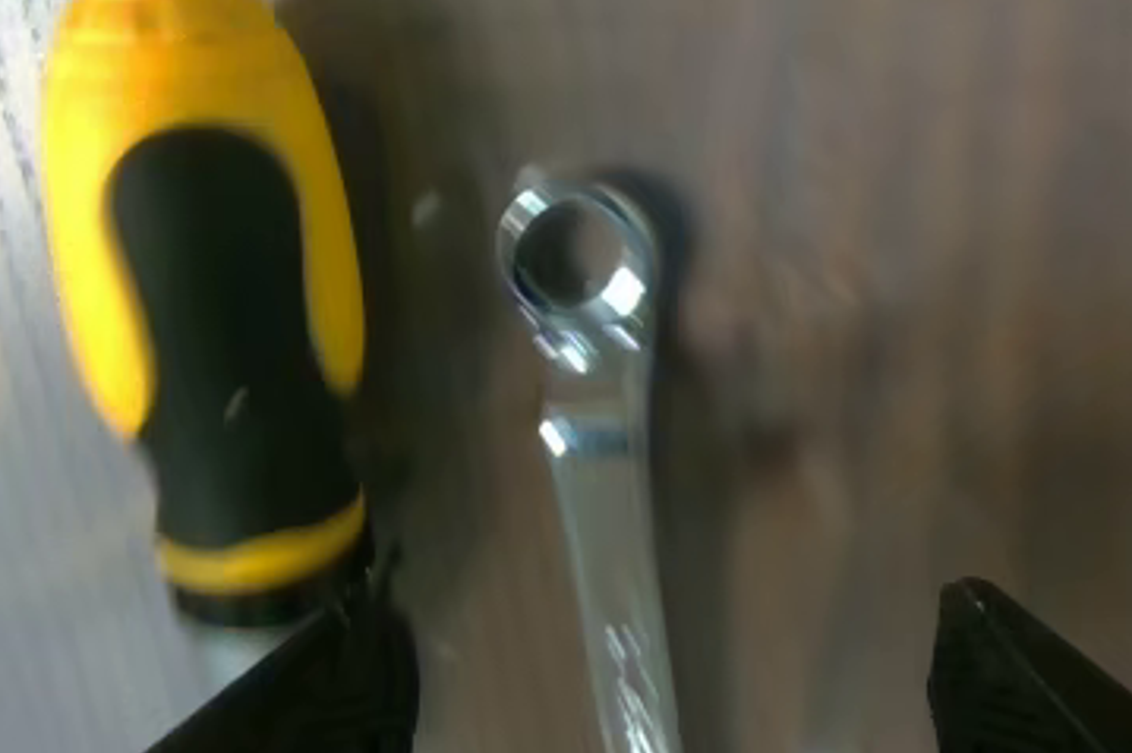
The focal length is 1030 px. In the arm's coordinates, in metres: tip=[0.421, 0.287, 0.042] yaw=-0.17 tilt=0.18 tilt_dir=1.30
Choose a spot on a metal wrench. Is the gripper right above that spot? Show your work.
Metal wrench: pixel (591, 310)
Spot straight below the gripper: (663, 452)
Gap right in the picture ≈ -0.010 m
Gap up in the picture ≈ 0.021 m
Picture right, in the arm's axes = (cos(yaw), sin(yaw)) = (cos(-0.17), sin(-0.17)) = (0.986, -0.169)
Picture up, in the arm's axes = (-sin(yaw), cos(yaw)) = (0.169, 0.986)
Move = gap right * picture right + gap up * picture up = -0.010 * (0.986, -0.169) + 0.021 * (0.169, 0.986) = (-0.006, 0.022) m
New position = tip + move = (0.421, 0.287) + (-0.006, 0.022) = (0.415, 0.309) m
Distance to move = sqrt((-0.006)^2 + 0.022^2) = 0.023 m
Lined up (within 0.02 m)? 0.023 >= 0.02, so no
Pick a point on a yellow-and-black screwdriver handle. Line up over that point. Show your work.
Yellow-and-black screwdriver handle: pixel (190, 171)
Spot straight below the gripper: (663, 452)
Gap right in the picture ≈ -0.047 m
Gap up in the picture ≈ 0.044 m
Picture right, in the arm's axes = (cos(yaw), sin(yaw)) = (cos(-0.17), sin(-0.17)) = (0.986, -0.169)
Picture up, in the arm's axes = (-sin(yaw), cos(yaw)) = (0.169, 0.986)
Move = gap right * picture right + gap up * picture up = -0.047 * (0.986, -0.169) + 0.044 * (0.169, 0.986) = (-0.039, 0.051) m
New position = tip + move = (0.421, 0.287) + (-0.039, 0.051) = (0.382, 0.338) m
Distance to move = sqrt((-0.039)^2 + 0.051^2) = 0.064 m
Lined up already (within 0.02 m)? 0.064 >= 0.02, so no
